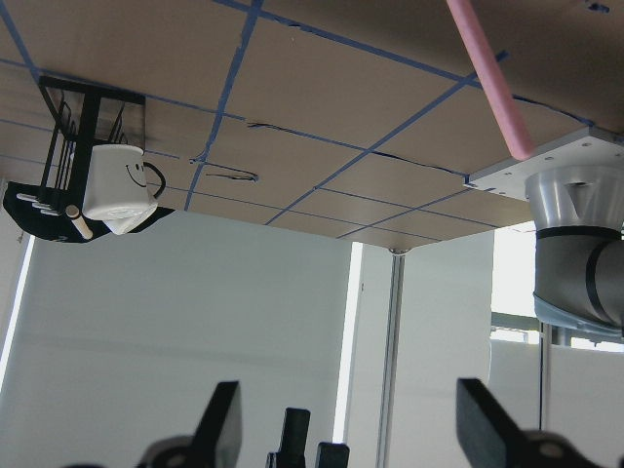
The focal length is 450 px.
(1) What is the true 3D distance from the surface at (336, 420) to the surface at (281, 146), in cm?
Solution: I'd say 204.9 centimeters.
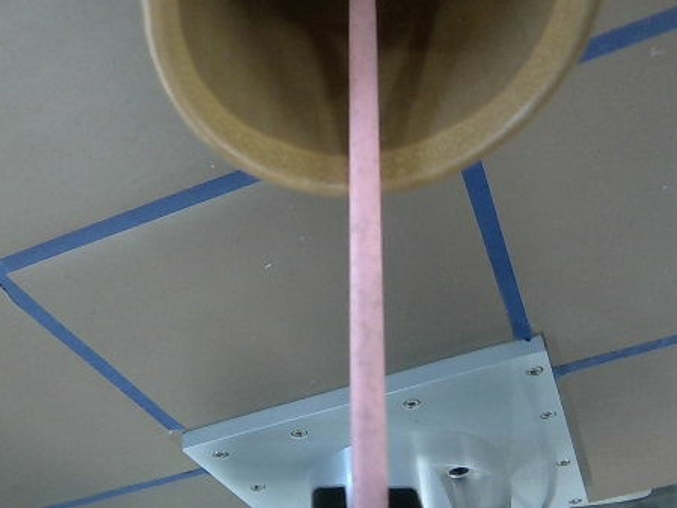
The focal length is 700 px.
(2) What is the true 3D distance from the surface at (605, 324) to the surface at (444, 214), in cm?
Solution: I'd say 14.9 centimeters.
